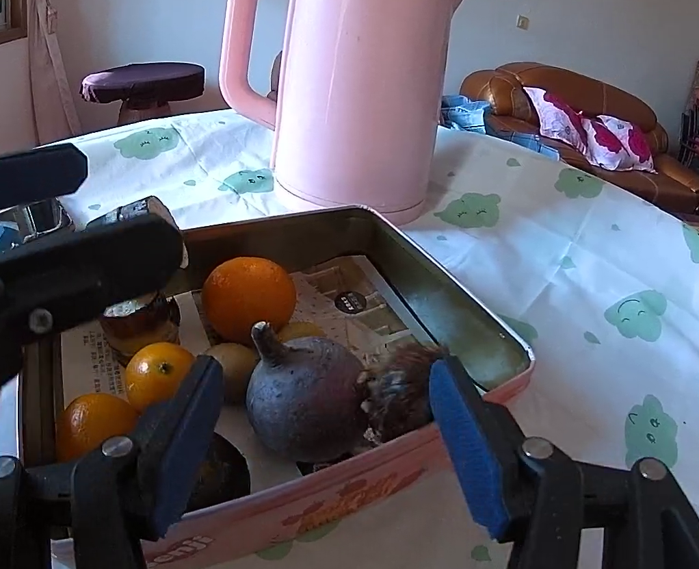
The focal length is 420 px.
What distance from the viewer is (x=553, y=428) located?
19.0 centimetres

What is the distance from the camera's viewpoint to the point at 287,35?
287mm

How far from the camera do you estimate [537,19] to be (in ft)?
7.364

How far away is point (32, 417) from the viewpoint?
113mm

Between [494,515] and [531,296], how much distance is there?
0.238 m

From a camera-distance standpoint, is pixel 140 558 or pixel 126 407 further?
pixel 126 407

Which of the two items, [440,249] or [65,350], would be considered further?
[440,249]

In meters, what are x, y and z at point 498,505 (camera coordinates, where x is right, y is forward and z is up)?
(0.028, 0.067, -0.042)

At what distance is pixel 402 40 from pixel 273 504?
0.281 m

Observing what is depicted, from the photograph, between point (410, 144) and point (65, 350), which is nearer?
point (65, 350)

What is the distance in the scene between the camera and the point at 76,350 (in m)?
0.181

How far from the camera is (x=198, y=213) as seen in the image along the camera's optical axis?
30.8cm

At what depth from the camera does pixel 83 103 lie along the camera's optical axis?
1.818 metres

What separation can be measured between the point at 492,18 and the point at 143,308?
2.843 metres

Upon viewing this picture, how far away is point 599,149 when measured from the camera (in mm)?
2075

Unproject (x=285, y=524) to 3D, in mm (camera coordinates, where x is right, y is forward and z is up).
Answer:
(-20, 122, -80)

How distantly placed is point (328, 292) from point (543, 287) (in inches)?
6.41

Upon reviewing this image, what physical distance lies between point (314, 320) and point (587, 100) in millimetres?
2965

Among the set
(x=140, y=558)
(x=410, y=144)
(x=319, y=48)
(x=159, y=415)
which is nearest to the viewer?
(x=140, y=558)

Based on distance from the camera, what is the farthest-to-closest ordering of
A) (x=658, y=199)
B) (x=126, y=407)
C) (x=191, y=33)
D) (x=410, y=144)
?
(x=658, y=199), (x=191, y=33), (x=410, y=144), (x=126, y=407)

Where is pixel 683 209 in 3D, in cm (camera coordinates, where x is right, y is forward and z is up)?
(236.3, 222.4, 46.8)

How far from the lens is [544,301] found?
27.7cm

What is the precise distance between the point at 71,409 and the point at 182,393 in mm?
76
